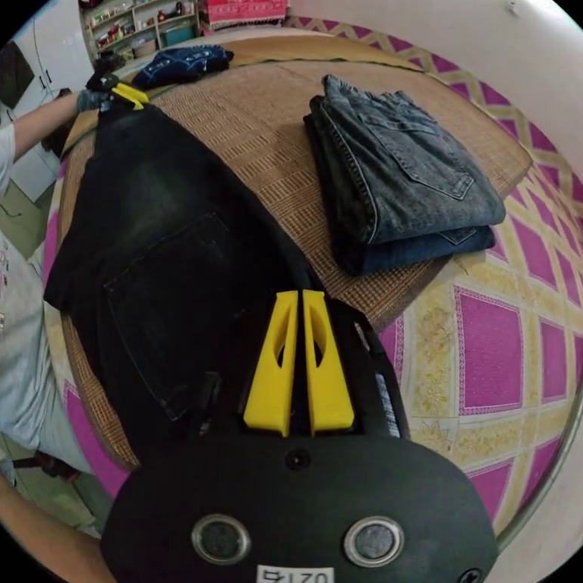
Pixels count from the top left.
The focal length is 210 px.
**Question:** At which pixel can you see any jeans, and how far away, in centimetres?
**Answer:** (158, 242), 25.7 cm

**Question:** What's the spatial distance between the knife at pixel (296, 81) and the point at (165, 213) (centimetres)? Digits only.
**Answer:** knife not found

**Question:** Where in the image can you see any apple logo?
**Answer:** not in frame

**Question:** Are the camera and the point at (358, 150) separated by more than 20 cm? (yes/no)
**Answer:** yes

